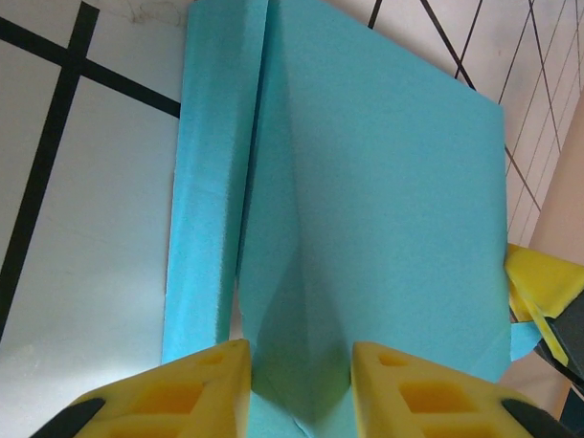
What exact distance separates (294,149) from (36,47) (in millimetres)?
59

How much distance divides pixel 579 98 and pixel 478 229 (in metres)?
0.636

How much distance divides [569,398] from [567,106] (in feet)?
1.466

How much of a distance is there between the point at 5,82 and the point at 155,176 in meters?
0.038

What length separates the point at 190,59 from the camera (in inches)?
3.96

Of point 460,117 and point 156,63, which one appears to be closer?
point 156,63

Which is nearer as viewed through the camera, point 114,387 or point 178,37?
point 114,387

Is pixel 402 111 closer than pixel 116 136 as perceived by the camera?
No

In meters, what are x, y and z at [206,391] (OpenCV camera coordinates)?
(-0.015, 0.031, 0.067)

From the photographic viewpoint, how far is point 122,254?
4.05 inches

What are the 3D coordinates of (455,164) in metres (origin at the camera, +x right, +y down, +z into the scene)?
(0.073, -0.024, 0.169)

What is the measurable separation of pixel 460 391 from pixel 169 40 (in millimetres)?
103

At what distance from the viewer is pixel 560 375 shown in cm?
59.2

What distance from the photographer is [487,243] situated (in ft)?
0.650

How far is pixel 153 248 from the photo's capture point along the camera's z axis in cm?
11.0

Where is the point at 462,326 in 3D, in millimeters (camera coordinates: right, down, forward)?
(77, 48, 169)

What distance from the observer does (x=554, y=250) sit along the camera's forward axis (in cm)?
62.0

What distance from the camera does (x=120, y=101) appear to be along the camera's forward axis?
9.3 centimetres

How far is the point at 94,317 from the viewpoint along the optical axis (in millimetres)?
102

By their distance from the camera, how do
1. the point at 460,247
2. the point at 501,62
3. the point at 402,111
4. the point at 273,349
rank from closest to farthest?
the point at 273,349, the point at 402,111, the point at 460,247, the point at 501,62

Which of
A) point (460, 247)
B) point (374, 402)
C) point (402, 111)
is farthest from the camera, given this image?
point (460, 247)

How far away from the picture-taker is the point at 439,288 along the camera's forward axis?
15.3 cm

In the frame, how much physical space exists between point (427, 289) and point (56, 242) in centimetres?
12.3
